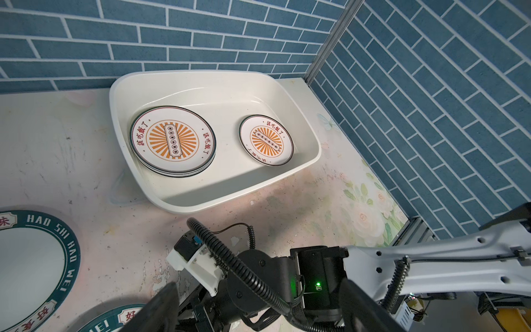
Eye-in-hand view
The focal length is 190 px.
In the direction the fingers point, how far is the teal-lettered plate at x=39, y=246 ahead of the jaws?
Approx. 6.3 inches.
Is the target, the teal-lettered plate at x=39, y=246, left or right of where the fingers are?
Left.
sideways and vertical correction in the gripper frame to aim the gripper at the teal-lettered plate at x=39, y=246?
13.3 inches to the left and 4.9 inches down.
